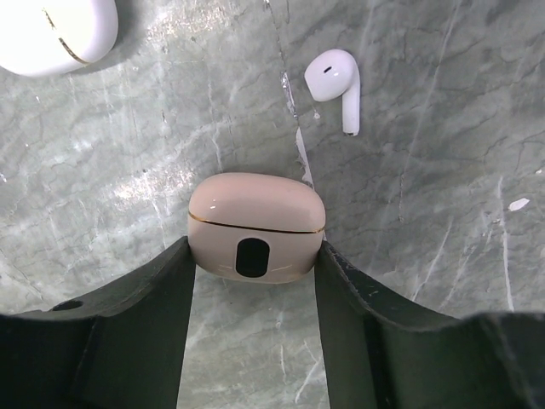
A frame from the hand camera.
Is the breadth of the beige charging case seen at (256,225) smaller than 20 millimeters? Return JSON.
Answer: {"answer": false}
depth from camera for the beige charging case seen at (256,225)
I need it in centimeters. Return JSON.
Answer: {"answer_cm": 12.1}
